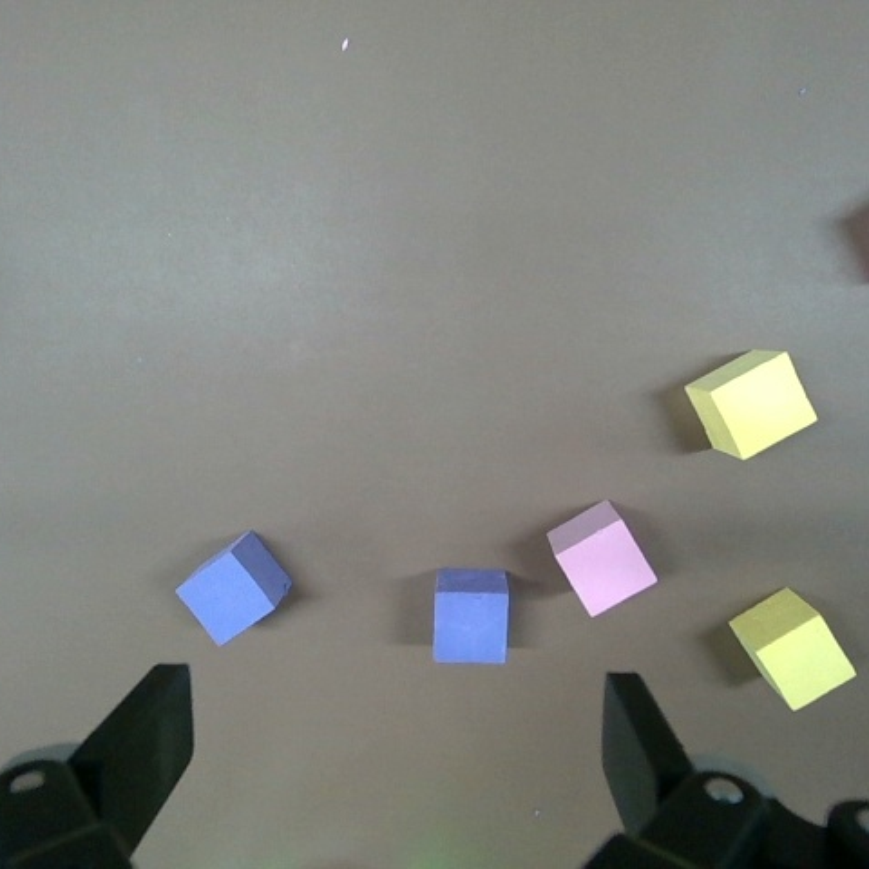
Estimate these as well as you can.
Looking at the purple block at column 241, row 583, how wide is it in inches? -> 3.0
How wide does the hand have to open to take the yellow block at column 752, row 402 in inches? -> 3.0
In the real world, how wide is the pink block at column 603, row 562 in inches? -> 2.3
Work out how far the purple block at column 241, row 583 is from the camera's viewpoint. Report lengths in inches. -> 22.1
